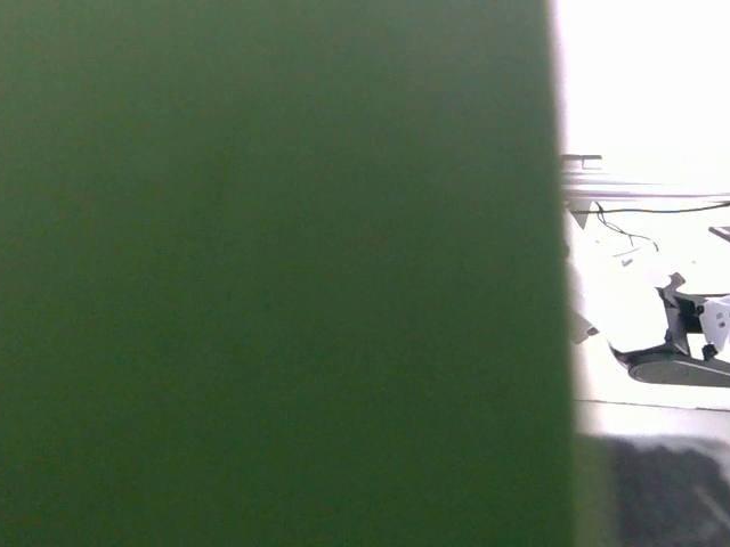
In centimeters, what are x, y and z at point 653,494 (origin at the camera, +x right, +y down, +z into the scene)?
(1.8, 1.4, 3.1)

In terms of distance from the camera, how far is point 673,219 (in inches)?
31.48

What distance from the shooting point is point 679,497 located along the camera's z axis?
0.102ft

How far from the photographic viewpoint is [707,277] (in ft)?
2.663

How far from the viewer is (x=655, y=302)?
0.509 m

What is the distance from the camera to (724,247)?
0.822 meters

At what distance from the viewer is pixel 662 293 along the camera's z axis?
0.530 meters

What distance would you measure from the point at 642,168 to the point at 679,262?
193 millimetres

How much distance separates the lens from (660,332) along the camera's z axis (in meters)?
0.502

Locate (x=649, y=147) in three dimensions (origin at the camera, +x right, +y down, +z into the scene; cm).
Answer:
(44.1, -19.5, 76.4)

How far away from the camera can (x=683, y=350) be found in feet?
1.682

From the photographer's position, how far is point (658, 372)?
0.528 metres

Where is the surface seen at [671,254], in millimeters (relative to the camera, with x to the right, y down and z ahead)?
(530, -33, 852)
